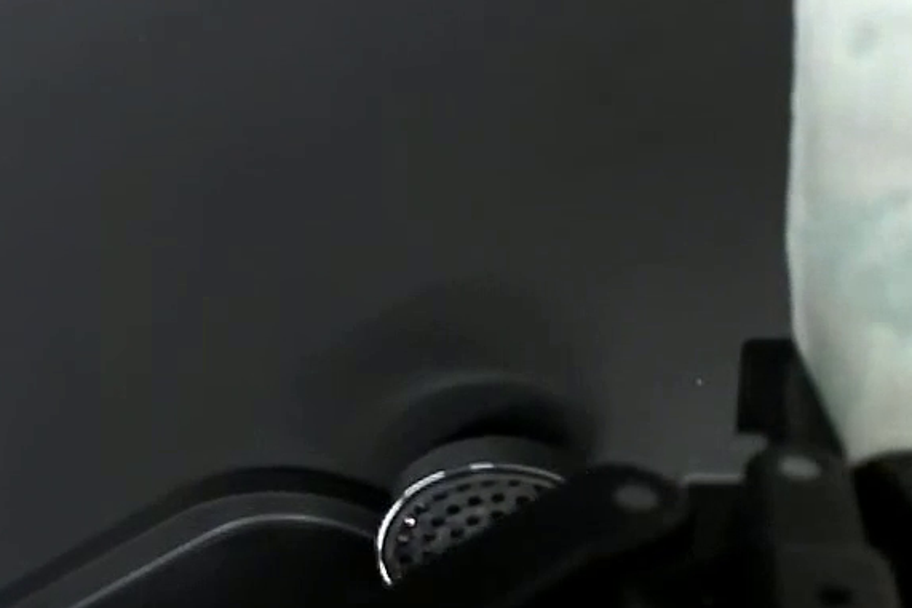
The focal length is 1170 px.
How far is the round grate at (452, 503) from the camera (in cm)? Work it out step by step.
Actual span ~ 6.3 cm
Opposite edges: (377, 548), (519, 465)
Apparent span = sqrt((519 - 377)**2 + (548 - 465)**2) = 164 px
Distance = focal length * actual span / apparent span = 1170 * 6.3 / 164 = 44.9 cm
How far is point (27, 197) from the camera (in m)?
0.378
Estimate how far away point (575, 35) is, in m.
0.360
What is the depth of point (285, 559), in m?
0.448
